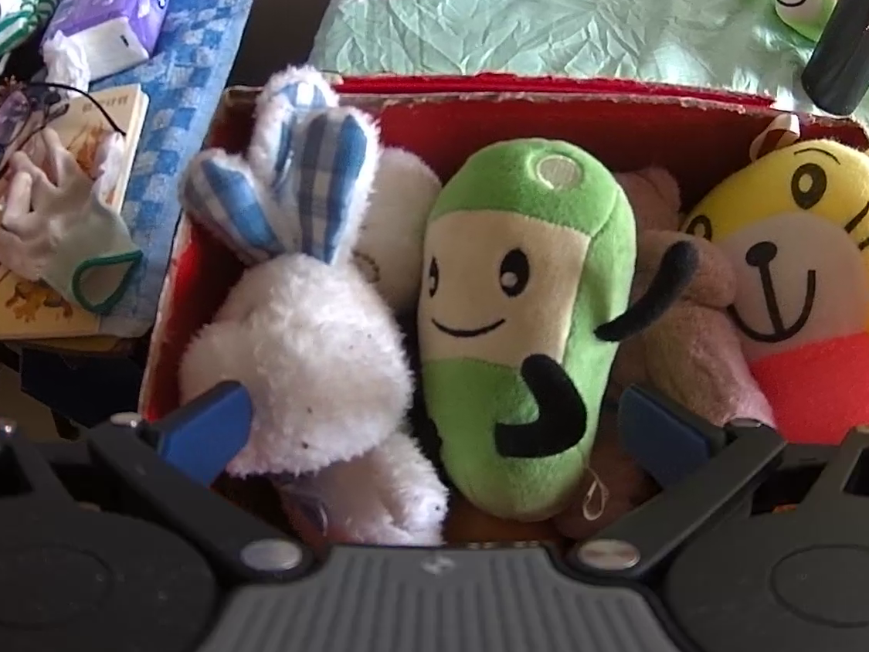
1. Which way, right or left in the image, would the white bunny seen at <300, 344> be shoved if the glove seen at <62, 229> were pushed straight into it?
right
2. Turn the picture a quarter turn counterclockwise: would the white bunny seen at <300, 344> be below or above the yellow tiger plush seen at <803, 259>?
below
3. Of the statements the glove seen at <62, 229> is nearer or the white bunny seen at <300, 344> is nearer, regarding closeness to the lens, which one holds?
the white bunny is nearer
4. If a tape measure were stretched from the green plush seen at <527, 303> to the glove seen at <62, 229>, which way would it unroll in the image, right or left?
left
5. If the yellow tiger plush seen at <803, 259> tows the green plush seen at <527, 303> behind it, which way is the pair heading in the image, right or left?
right
